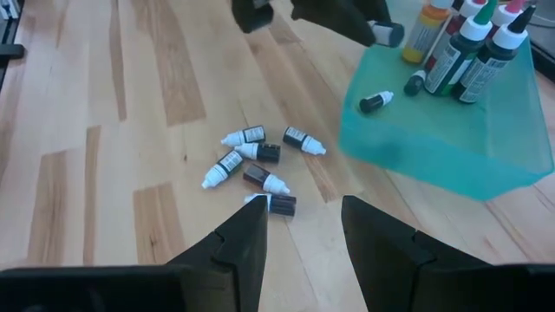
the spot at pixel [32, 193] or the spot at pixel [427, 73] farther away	the spot at pixel [427, 73]
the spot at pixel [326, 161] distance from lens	30.8 cm
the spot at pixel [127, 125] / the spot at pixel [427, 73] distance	40.6 cm
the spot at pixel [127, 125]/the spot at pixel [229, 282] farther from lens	the spot at pixel [127, 125]
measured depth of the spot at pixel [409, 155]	27.4 cm
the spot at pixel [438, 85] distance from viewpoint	36.2 cm
